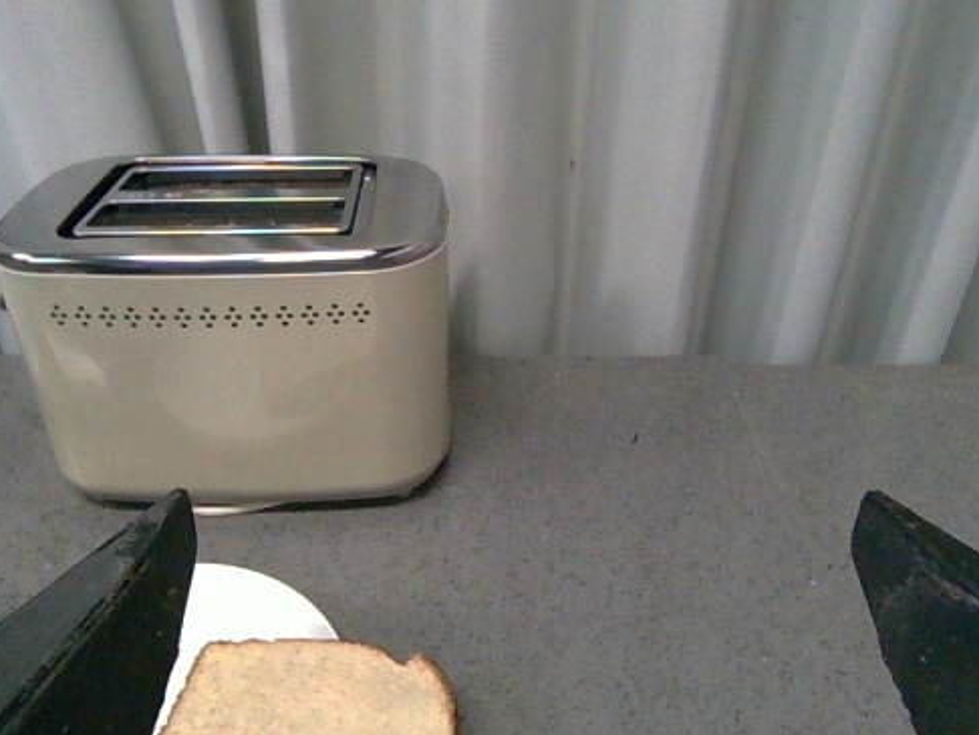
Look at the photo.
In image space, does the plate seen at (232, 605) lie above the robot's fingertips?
no
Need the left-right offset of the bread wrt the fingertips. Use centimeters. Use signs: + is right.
-6.7
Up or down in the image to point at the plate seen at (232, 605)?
down
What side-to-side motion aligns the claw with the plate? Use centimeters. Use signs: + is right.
-12.2
